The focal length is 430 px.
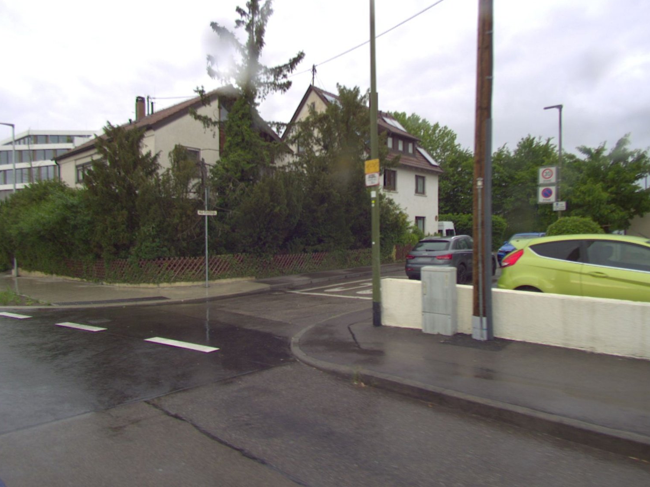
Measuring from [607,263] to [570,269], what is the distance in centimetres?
48

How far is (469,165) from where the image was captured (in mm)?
42601

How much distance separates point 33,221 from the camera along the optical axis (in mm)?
16648

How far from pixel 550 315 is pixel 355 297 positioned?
709cm

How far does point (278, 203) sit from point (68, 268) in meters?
9.66

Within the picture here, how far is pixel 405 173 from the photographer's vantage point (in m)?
29.3

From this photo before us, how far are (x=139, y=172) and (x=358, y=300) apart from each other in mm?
8034

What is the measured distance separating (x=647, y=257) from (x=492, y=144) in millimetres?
2805

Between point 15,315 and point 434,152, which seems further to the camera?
point 434,152

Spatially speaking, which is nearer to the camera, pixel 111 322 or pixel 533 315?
pixel 533 315

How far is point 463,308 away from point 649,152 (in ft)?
47.0

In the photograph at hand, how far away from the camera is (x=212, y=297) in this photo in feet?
41.8

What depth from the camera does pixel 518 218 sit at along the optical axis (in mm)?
41419

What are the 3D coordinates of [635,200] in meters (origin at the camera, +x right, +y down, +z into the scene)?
(10.94, -1.49, 15.73)

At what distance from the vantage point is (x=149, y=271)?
45.4 feet

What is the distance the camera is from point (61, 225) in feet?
48.4

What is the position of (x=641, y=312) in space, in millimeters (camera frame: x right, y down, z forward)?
(3477, 743, 4921)

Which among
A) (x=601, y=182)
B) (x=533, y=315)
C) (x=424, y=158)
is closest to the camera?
(x=533, y=315)

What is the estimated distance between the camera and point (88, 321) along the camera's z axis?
51.2ft

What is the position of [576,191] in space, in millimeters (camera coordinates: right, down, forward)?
(8906, -1796, 15673)

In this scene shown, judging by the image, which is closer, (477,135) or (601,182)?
(477,135)

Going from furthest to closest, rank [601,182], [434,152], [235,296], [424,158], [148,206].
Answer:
1. [434,152]
2. [424,158]
3. [601,182]
4. [235,296]
5. [148,206]

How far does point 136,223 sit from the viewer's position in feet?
53.5
